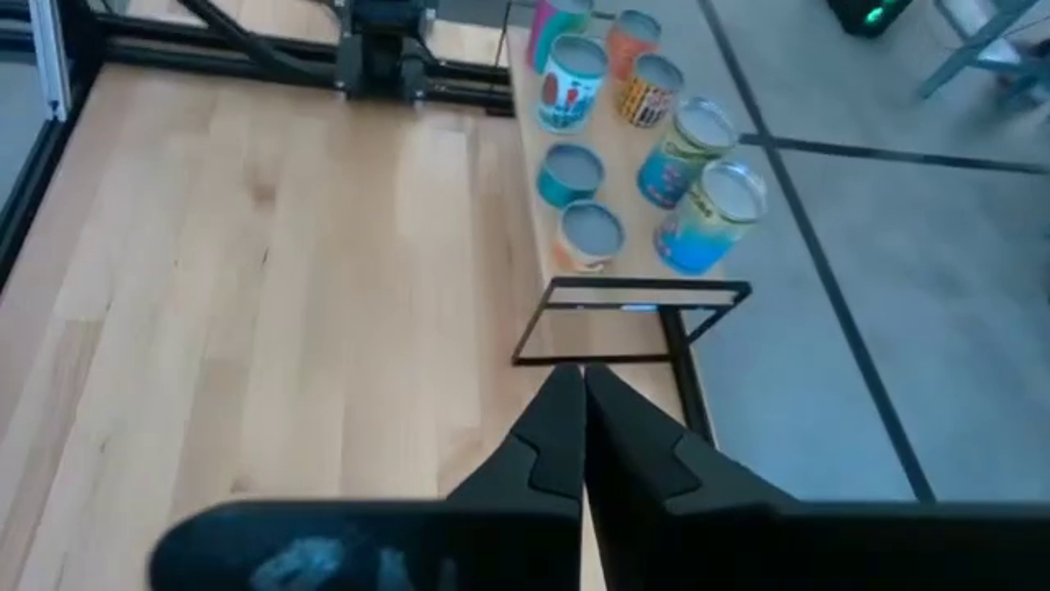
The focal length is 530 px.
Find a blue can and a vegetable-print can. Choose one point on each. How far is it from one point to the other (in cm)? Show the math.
Blue can: at (570, 178), depth ≈ 52.3 cm
Vegetable-print can: at (578, 64), depth ≈ 53.6 cm
Difference across the image ≈ 11.9 cm
Depth difference = 53.6 − 52.3 = 1.3 cm
Total distance = √(difference across the image² + depth difference²) = √(11.9² + 1.3²) = 12.0 cm
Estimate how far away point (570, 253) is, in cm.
49.1
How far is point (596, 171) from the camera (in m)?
0.54
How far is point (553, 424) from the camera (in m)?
0.07
